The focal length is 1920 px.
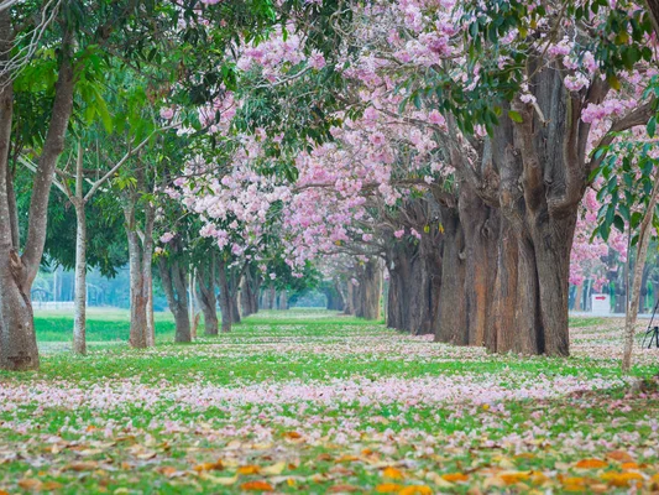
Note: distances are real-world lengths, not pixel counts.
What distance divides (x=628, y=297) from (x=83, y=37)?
8183 mm

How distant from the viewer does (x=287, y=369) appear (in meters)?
30.6

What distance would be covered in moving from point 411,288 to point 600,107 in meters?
45.5

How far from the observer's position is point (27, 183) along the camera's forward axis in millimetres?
51581

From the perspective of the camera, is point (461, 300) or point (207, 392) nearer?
point (207, 392)

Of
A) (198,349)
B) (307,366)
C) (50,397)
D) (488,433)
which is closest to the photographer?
(488,433)

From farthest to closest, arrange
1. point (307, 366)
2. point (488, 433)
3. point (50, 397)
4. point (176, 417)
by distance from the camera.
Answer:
point (307, 366), point (50, 397), point (176, 417), point (488, 433)

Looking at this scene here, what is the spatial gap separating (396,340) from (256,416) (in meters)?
40.9

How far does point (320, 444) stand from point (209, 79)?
11293 mm

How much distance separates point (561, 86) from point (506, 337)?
6.23m

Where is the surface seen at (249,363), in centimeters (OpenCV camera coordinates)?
(-143, 205, 3414)

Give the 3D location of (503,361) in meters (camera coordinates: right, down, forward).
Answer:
(2.90, 1.90, 32.04)

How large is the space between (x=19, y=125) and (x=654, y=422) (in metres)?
15.9

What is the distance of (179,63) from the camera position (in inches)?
986

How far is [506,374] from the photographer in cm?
2635

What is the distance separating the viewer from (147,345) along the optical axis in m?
52.1

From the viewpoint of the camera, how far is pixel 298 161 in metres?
49.3

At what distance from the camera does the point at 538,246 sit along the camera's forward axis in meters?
34.6

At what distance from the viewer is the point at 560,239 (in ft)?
112

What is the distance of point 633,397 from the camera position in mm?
17818

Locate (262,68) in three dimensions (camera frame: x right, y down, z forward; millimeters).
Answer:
(-1097, -2936, 31608)

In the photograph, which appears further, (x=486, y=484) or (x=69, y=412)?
(x=69, y=412)

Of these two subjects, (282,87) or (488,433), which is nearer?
(488,433)
